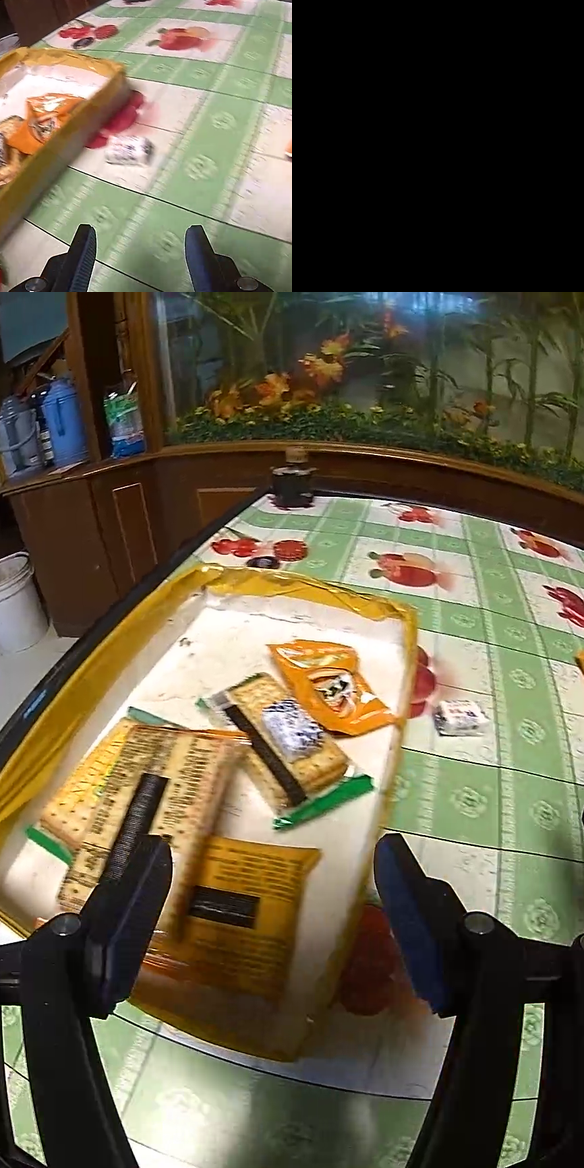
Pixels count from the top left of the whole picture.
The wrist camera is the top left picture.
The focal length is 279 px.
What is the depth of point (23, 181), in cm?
18.7
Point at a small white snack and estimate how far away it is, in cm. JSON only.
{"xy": [129, 150], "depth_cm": 21.4}
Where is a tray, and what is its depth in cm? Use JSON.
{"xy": [59, 143], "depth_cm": 20.9}
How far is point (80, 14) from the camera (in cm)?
133.5
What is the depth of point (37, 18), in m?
1.37
